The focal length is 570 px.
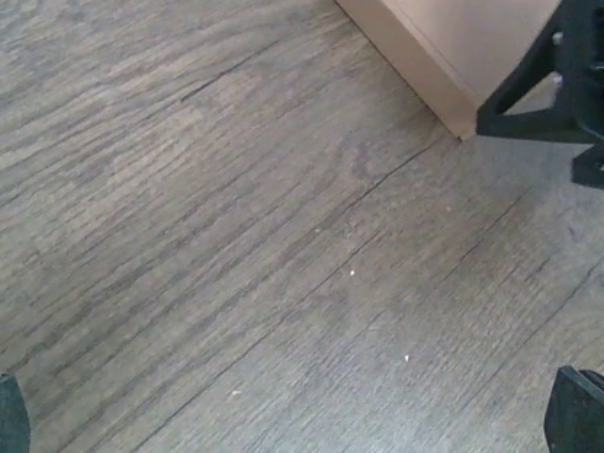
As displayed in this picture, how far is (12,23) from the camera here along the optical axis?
0.29 metres

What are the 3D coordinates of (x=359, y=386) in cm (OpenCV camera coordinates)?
(2.7, 7.5, 27.3)

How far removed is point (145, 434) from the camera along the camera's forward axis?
24.0 centimetres

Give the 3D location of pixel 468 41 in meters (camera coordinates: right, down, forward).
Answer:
(0.099, -0.111, 0.338)

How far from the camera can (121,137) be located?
0.937ft

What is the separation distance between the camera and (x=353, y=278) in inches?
11.50

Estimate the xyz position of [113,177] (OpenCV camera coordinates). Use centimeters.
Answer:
(-9.3, -2.4, 27.7)

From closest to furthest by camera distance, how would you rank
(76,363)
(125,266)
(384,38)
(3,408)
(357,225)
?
(3,408), (76,363), (125,266), (357,225), (384,38)

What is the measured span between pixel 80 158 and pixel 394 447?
0.666ft

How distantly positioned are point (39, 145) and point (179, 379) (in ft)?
0.43

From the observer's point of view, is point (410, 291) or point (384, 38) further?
point (384, 38)

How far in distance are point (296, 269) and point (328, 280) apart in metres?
0.02

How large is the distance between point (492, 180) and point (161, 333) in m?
0.21

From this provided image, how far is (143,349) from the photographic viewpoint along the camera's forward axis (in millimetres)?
252

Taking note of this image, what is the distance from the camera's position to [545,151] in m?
0.36

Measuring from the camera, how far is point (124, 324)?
9.97 inches

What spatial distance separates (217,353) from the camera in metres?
0.26

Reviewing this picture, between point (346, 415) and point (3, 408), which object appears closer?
point (3, 408)

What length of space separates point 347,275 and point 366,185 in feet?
0.18

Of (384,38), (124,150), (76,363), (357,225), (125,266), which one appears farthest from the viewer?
(384,38)

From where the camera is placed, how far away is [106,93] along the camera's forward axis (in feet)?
0.96

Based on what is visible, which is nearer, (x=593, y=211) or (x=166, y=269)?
(x=166, y=269)

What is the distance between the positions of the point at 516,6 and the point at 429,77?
3.39 inches
